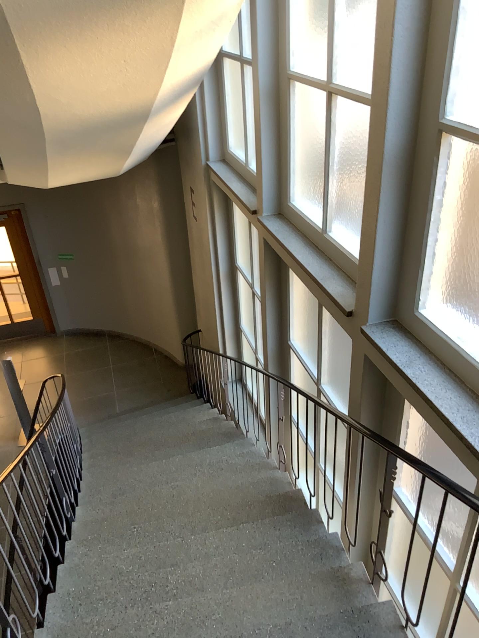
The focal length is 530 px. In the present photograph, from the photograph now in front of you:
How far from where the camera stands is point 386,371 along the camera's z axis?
2.58m

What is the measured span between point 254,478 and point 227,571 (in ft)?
4.39

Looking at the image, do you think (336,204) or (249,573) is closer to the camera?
(249,573)

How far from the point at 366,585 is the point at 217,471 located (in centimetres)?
206

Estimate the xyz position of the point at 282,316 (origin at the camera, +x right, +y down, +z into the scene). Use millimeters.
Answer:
(374, 38, 4574)

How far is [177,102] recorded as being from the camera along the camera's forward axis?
395cm

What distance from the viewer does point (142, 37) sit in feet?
8.70

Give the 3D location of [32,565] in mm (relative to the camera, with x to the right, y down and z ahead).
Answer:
(-1039, 1280, 2684)

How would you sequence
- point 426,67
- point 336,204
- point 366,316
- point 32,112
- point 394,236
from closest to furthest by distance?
point 426,67 < point 394,236 < point 366,316 < point 336,204 < point 32,112

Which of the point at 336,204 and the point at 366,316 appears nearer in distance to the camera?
the point at 366,316

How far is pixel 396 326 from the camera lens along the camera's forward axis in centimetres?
268

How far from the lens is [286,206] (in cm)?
394

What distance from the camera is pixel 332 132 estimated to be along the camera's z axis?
304 cm

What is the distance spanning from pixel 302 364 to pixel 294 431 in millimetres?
573

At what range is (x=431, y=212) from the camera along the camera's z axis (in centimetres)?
231

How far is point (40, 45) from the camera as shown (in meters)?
2.55

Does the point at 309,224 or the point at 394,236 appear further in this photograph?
the point at 309,224

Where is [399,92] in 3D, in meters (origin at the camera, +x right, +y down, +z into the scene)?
(0.65, -0.89, 2.15)

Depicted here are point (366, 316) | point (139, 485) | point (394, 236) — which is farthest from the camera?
point (139, 485)

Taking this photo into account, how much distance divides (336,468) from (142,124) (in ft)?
9.54

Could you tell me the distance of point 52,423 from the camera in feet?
13.1

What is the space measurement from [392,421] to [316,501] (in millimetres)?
862

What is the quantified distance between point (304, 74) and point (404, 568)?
2.70 meters
